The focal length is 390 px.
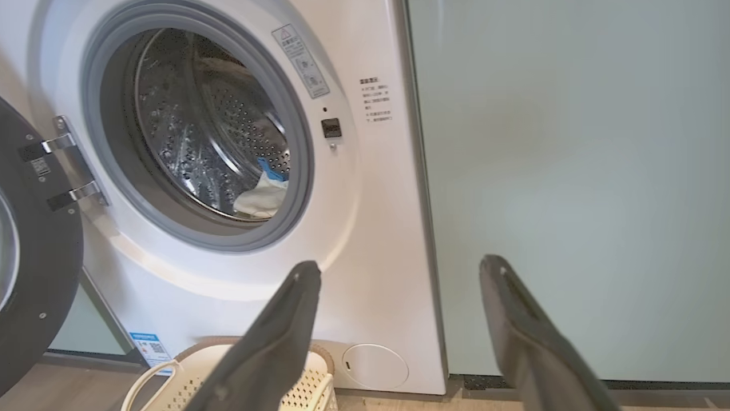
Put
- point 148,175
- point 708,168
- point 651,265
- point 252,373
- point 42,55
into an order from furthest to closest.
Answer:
point 148,175, point 42,55, point 651,265, point 708,168, point 252,373

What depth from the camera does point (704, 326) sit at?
0.45 m

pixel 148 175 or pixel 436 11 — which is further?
pixel 148 175

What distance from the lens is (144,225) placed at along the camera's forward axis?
0.63 meters

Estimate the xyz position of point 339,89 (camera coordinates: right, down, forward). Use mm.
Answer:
(-28, -129, 445)

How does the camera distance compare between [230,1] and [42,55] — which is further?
[42,55]

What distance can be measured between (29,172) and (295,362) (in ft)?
2.03

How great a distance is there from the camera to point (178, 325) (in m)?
0.71

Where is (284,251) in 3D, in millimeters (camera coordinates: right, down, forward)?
(-117, 68, 584)

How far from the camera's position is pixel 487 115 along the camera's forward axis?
40.4cm

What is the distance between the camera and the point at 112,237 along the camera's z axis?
2.111ft

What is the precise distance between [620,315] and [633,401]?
22.0 centimetres

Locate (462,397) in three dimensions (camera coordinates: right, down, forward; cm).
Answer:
(16.3, 32.6, 64.2)

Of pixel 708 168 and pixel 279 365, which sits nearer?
pixel 279 365

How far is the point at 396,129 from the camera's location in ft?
1.42

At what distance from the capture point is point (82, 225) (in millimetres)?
600

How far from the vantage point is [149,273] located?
0.66 m

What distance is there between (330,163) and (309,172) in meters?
0.03

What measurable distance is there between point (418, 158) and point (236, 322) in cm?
42.7

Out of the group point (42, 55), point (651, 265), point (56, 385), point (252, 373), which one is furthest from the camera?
point (56, 385)

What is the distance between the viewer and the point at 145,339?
2.489ft

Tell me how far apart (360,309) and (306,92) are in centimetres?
31.0

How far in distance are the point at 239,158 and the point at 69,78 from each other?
0.38 metres
